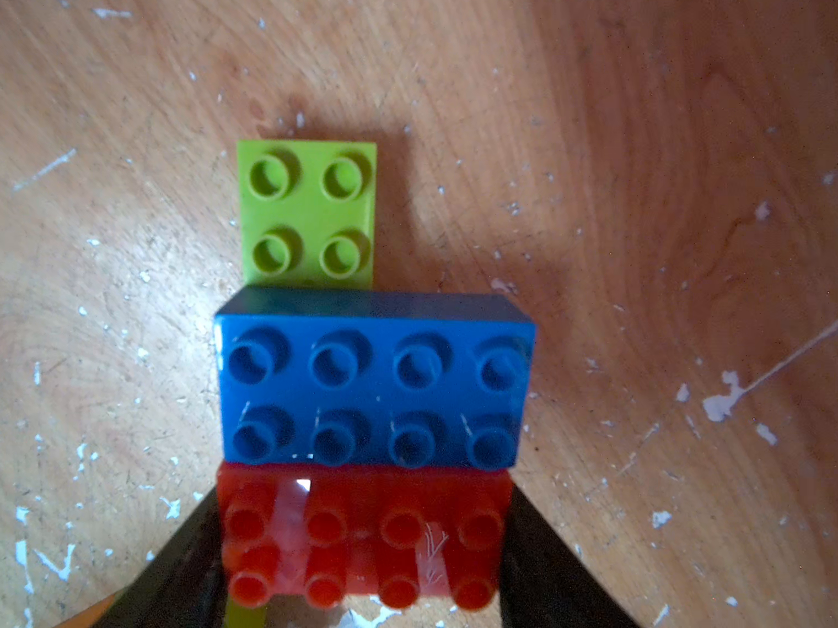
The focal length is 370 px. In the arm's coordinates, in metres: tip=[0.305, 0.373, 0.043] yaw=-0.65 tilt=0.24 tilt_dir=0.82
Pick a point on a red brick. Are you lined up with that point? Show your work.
Red brick: pixel (397, 502)
Where the gripper would land: (368, 502)
Gap right in the picture ≈ 0.006 m
Gap up in the picture ≈ 0.016 m
Picture right, in the arm's axes = (cos(yaw), sin(yaw)) = (cos(-0.65), sin(-0.65)) = (0.796, -0.605)
Picture up, in the arm's axes = (-sin(yaw), cos(yaw)) = (0.605, 0.796)
Move = gap right × picture right + gap up × picture up = 0.006 × (0.796, -0.605) + 0.016 × (0.605, 0.796) = (0.014, 0.009) m
Goal = tip + move = (0.305, 0.373) + (0.014, 0.009) = (0.319, 0.382) m
Distance to move = √(0.014² + 0.009²) = 0.017 m
Lined up (within 0.02 m)? 0.017 < 0.02, so yes
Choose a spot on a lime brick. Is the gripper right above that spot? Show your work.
Lime brick: pixel (306, 214)
Where the gripper would land: (368, 502)
Gap right in the picture ≈ -0.014 m
Gap up in the picture ≈ 0.067 m
Picture right, in the arm's axes = (cos(yaw), sin(yaw)) = (cos(-0.65), sin(-0.65)) = (0.796, -0.605)
Picture up, in the arm's axes = (-sin(yaw), cos(yaw)) = (0.605, 0.796)
Move = gap right × picture right + gap up × picture up = -0.014 × (0.796, -0.605) + 0.067 × (0.605, 0.796) = (0.029, 0.062) m
Goal = tip + move = (0.305, 0.373) + (0.029, 0.062) = (0.334, 0.435) m
Distance to move = √(0.029² + 0.062²) = 0.068 m
Lined up (within 0.02 m)? 0.068 ≥ 0.02, so no
